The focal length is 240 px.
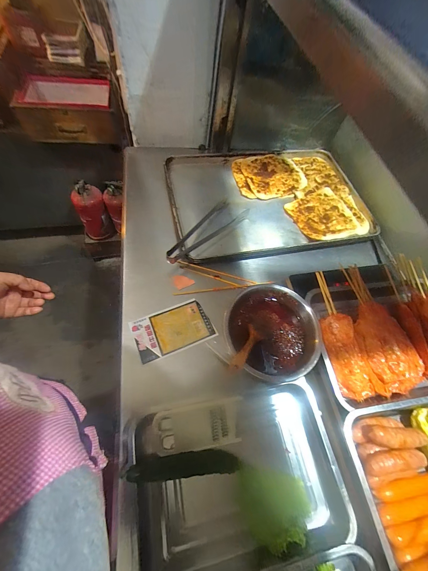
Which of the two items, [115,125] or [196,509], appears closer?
[196,509]

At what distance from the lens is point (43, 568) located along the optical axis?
0.152m

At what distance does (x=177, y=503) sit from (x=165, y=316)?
33.7 cm

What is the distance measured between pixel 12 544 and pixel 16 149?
121.6 cm

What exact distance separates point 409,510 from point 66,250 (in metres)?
1.773

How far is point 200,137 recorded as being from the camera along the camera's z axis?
0.863 metres

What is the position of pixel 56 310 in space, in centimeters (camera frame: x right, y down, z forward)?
(-87.7, 14.0, 131.4)

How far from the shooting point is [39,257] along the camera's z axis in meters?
1.453

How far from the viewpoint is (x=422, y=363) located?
0.507 m

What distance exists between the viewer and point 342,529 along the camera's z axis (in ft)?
1.267

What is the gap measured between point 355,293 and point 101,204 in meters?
1.116

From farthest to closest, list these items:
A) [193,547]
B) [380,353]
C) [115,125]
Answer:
[115,125], [380,353], [193,547]

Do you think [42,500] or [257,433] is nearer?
[42,500]

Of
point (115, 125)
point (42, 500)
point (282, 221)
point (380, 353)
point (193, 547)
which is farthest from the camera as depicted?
point (115, 125)

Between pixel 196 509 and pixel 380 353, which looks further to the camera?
pixel 380 353

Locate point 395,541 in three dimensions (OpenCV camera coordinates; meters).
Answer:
(0.278, 0.390, 0.360)

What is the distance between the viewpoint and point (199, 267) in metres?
0.615

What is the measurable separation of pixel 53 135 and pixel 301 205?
3.040 ft

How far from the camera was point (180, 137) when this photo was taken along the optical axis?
84.9cm

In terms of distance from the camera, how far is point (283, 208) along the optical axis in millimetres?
738

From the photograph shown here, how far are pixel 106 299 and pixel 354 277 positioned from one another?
126.9 cm

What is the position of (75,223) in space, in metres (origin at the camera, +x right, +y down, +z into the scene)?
(-0.802, -0.359, 1.369)

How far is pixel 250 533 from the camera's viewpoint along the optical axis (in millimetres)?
382
